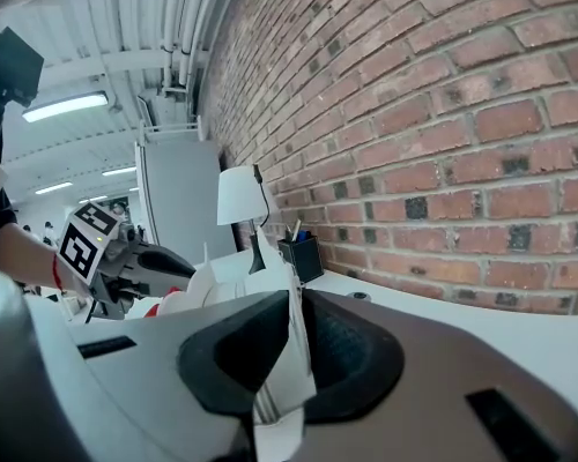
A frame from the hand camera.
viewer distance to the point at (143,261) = 220 millimetres.
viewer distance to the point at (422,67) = 172 millimetres.
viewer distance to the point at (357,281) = 429 millimetres.
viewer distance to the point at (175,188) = 992 millimetres.
